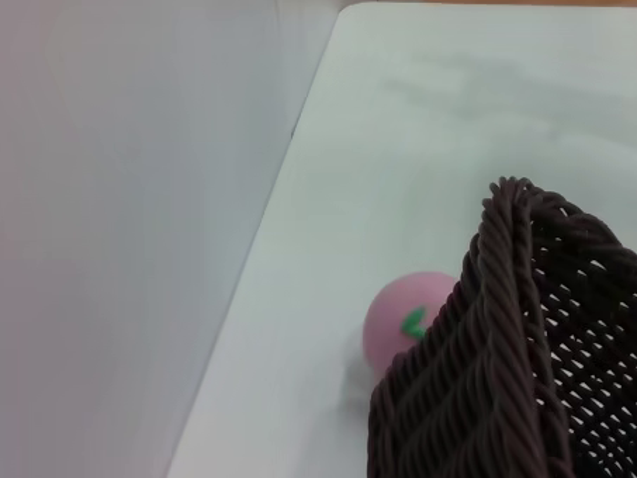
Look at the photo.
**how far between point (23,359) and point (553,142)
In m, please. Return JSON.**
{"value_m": 0.427}

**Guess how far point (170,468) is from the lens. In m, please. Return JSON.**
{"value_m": 0.433}

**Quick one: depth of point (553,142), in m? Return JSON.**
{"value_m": 0.607}

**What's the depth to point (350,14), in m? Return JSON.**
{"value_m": 0.763}

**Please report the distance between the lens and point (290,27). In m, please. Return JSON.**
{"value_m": 0.604}

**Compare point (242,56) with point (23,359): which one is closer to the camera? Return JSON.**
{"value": "point (23,359)"}

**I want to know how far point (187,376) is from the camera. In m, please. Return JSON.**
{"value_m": 0.447}

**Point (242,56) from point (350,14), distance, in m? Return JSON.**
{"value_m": 0.289}

